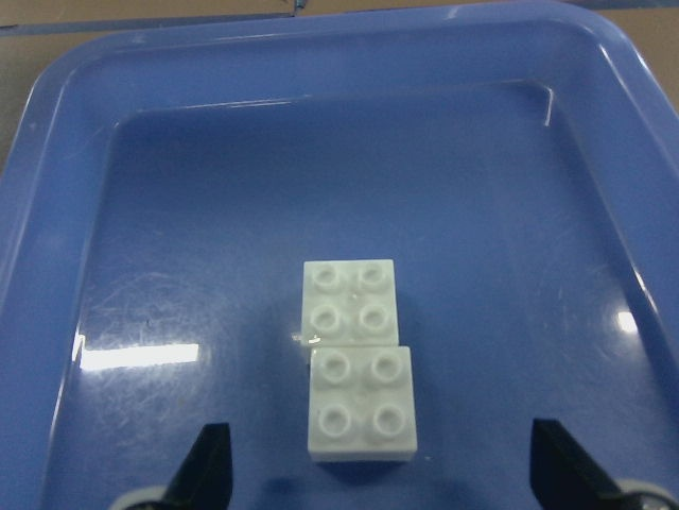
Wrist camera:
Should the hand be moved left or right to match up with the rectangular blue plastic tray at (489, 148)?
right

how much further does the gripper need to advance to be level with the rectangular blue plastic tray at (489, 148)
8.0 cm

How far away from the fingertips is the block at (362, 406)?
1.6 cm

How far vertically does the rectangular blue plastic tray at (489, 148) sit from the gripper's forward line, in the gripper's own frame?
up by 9.9 cm

